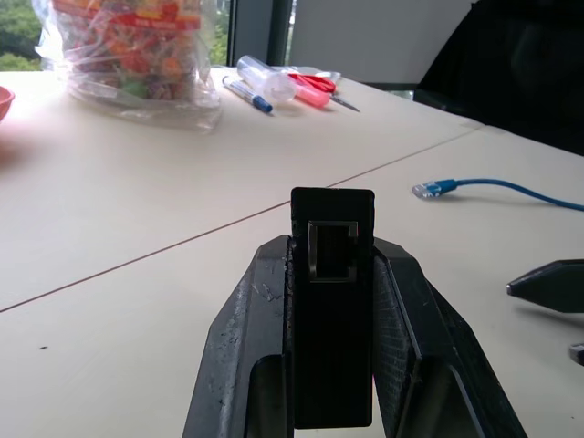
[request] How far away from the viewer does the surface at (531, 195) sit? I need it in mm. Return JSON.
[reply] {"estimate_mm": 332}
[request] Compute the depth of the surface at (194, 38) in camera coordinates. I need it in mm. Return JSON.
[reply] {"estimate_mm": 355}
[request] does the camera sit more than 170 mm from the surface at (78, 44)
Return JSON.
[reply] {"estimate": true}
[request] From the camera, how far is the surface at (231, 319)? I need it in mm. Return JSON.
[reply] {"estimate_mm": 66}
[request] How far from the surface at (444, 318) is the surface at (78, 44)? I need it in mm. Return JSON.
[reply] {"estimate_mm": 360}
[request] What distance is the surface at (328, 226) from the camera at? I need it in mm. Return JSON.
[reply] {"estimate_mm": 85}
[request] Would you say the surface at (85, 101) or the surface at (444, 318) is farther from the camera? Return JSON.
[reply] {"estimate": "surface at (85, 101)"}
